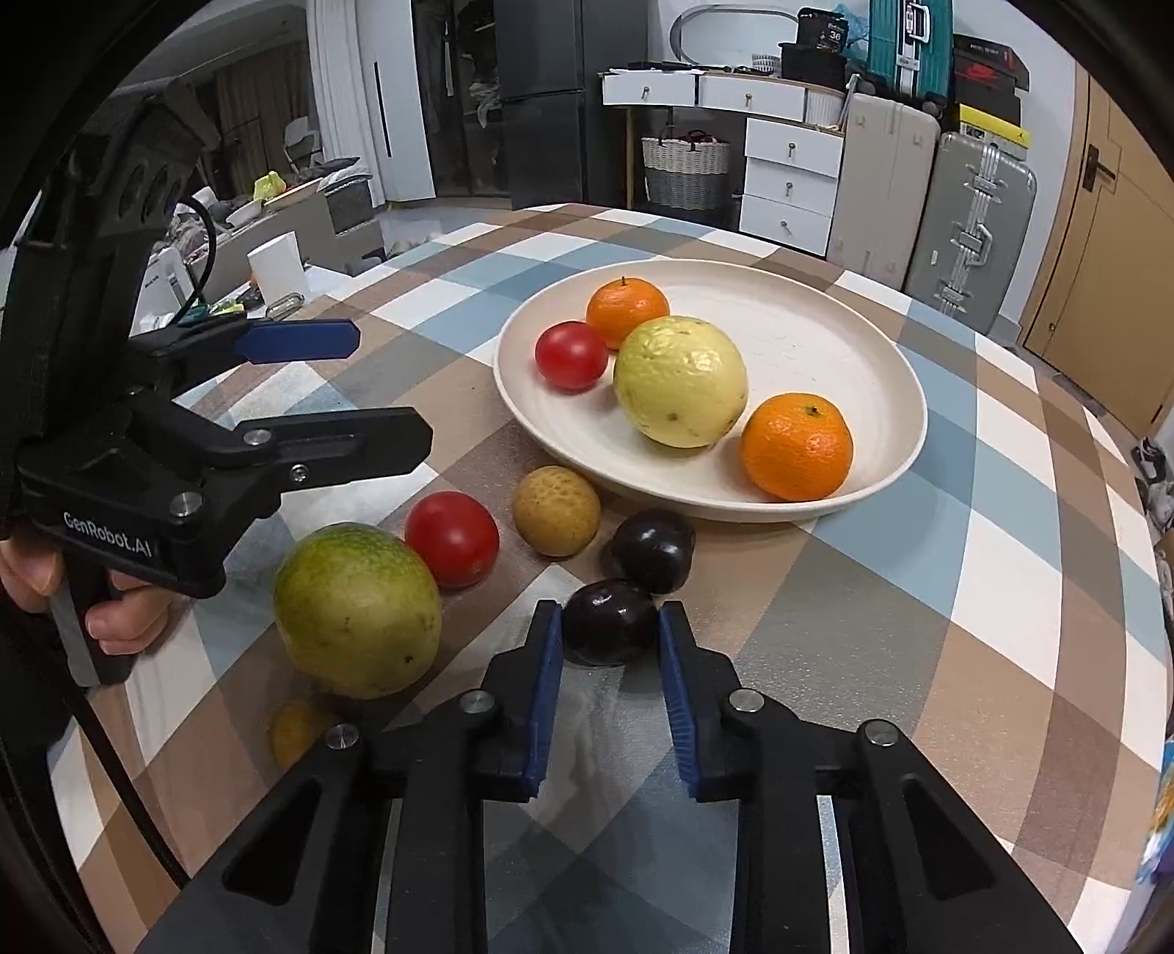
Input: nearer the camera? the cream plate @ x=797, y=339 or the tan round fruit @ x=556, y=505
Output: the tan round fruit
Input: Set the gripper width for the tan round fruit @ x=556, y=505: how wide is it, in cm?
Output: 2.8 centimeters
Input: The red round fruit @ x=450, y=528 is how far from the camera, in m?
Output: 0.127 meters
